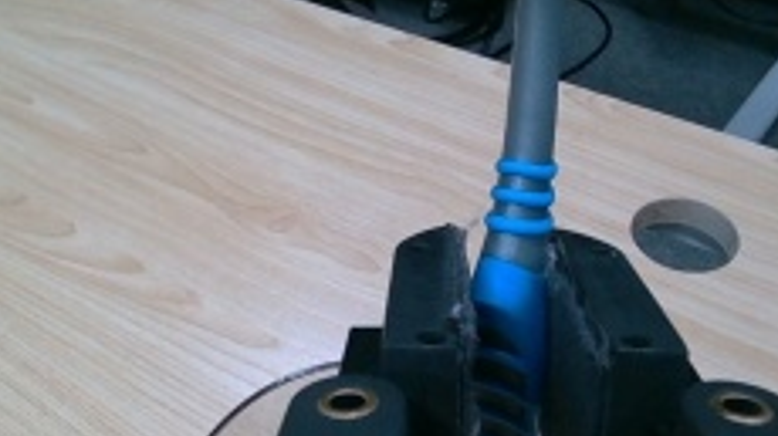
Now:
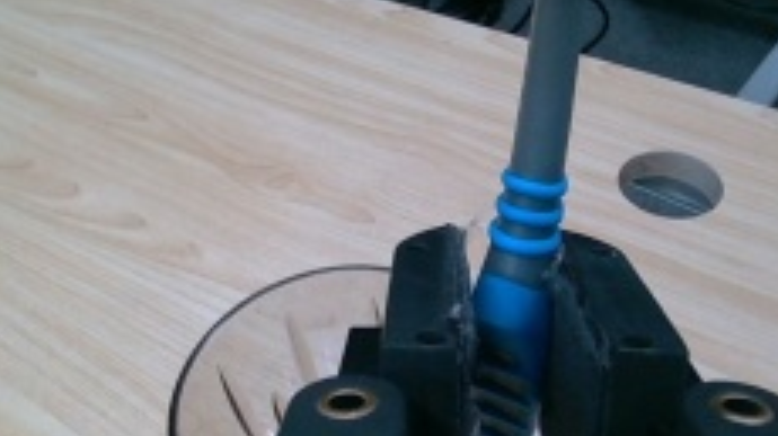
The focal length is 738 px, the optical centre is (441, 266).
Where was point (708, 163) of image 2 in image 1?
[723, 213]
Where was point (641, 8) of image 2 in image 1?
[643, 19]
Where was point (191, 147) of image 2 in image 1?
[190, 184]
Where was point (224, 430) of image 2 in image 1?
out of view
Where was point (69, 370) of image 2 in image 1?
[61, 428]
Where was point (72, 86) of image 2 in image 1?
[69, 115]
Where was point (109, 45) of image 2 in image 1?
[107, 71]
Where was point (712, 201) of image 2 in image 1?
[727, 252]
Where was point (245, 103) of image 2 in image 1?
[246, 137]
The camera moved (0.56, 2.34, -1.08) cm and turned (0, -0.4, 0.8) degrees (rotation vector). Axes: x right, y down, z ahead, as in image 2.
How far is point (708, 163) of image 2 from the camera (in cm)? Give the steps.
Same point in image 1: (723, 213)
Lens distortion: small
Without the rotation = (723, 213) rotated by (0, 0.4, -0.8) degrees = (728, 209)
Shift in y = 209 - 163 = 46 px
Pixels from centre = 209 - 266 = -57 px
Depth = (focal length * move down - pixels from centre * move ahead) / shift = (738 * 2.34 - (-57) * (-1.08)) / 46 = (1726.92 - 61.56) / 46 = 1665.36 / 46 = 36.2 cm
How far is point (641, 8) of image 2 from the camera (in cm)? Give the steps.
Same point in image 1: (643, 19)
Lens distortion: small
Without the rotation = (643, 19) rotated by (0, 0.4, -0.8) degrees = (645, 16)
Shift in y = 16 - 8 = 8 px, too small to triangulate
Depth: about 175.7 cm
